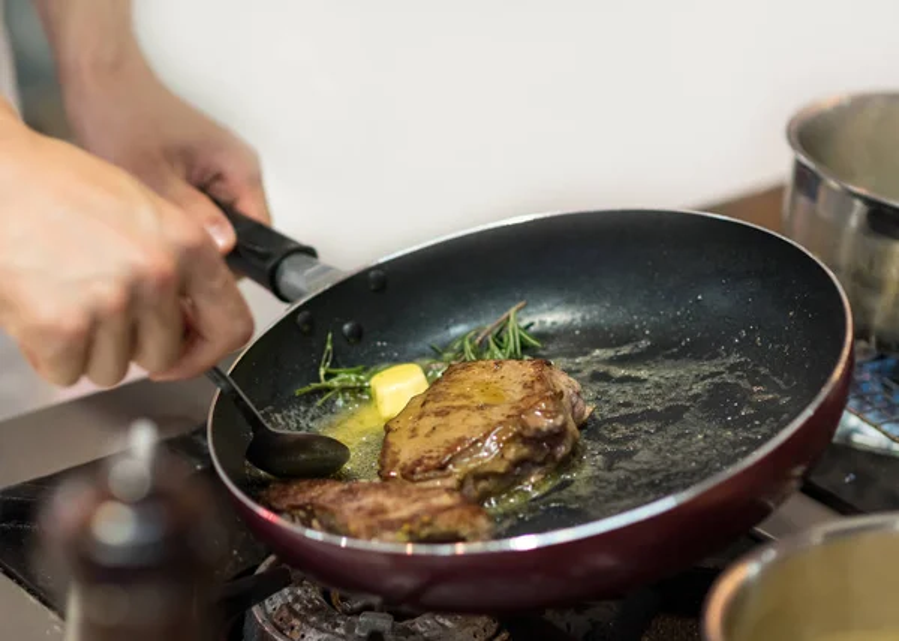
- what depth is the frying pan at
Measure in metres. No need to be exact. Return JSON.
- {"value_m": 0.77}
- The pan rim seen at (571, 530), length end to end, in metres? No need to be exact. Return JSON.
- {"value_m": 0.24}
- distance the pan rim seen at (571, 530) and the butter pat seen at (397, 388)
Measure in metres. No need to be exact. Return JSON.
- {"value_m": 0.19}
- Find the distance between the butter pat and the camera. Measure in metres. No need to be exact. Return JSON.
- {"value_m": 0.74}
